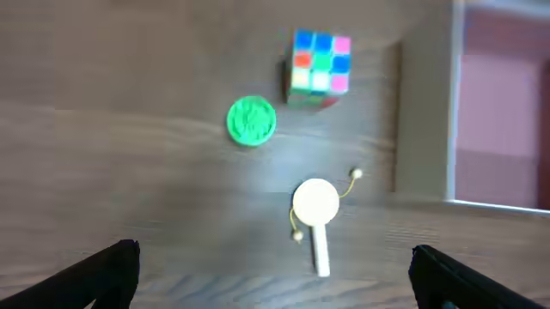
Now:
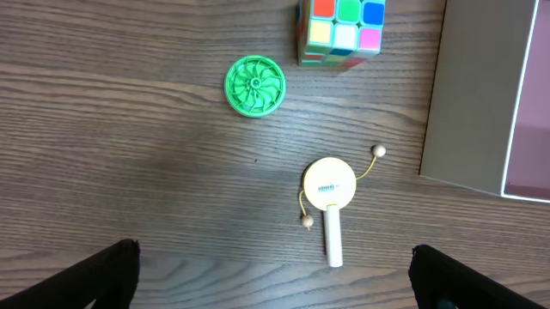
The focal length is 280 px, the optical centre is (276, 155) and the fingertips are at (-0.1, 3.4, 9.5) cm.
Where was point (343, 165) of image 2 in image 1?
[327, 185]
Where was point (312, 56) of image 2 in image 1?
[296, 96]
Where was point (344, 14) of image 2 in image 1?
[318, 64]
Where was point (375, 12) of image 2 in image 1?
[342, 63]
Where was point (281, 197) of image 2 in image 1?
[274, 215]
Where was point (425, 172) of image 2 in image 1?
[398, 190]
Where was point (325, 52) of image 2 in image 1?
[306, 94]
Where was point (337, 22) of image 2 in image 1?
[313, 70]
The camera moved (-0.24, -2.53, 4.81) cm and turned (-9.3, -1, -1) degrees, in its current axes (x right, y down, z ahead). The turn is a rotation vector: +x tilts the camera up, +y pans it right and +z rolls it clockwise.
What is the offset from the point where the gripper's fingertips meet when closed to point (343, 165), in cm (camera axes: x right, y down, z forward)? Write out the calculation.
In image 1: (327, 185)
Lens distortion: small
With the camera's turn undone = (327, 185) rotated by (9.3, 1, 1) degrees = (332, 140)
Parallax in y = 140 - 165 = -25 px
Pixels from centre = 140 - 155 = -15 px
Depth = (focal length · move down - pixels from centre · move ahead) / parallax = (280 · (-2.53) - (-15) · 4.81) / (-25) = (-708.4 - (-72.15)) / (-25) = -636.25 / (-25) = 25.4 cm
Right of the camera = (x - centre x) · depth / focal length = (343 - 276) · 25.4 / 280 = 6.1 cm
Down from the camera = (y - centre y) · depth / focal length = (165 - 155) · 25.4 / 280 = 0.9 cm
From the fingertips = (right, down, depth) - fingertips = (6.1, 0.9, 25.4) - (-0.1, 3.4, 9.5) = (6.2, -2.5, 15.9) cm
Is that point where the fingertips would close? no
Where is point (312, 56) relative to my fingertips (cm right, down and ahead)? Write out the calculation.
In image 1: (296, 96)
Lens distortion: small
With the camera's turn undone = (296, 96) rotated by (9.3, 1, 1) degrees = (304, 47)
Parallax in y = 47 - 56 = -9 px, too small to triangulate
Estimated depth ≈ 22.8 cm
Right of the camera = (x - centre x) · depth / focal length = (312 - 276) · 22.8 / 280 = 2.9 cm
Down from the camera = (y - centre y) · depth / focal length = (56 - 155) · 22.8 / 280 = -8.1 cm
From the fingertips = (right, down, depth) - fingertips = (2.9, -8.1, 22.8) - (-0.1, 3.4, 9.5) = (3.0, -11.5, 13.3) cm
Is that point where the fingertips would close? no
